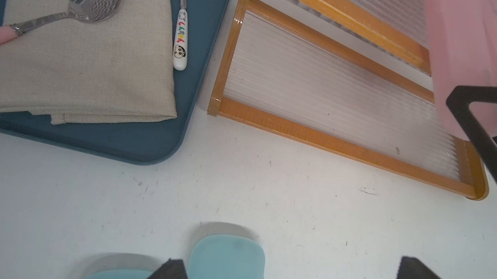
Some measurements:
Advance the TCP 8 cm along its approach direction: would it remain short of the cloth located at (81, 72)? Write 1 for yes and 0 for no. 1
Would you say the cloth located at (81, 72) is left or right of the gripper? left
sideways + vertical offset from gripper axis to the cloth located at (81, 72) left by 20.3 cm and up by 3.9 cm
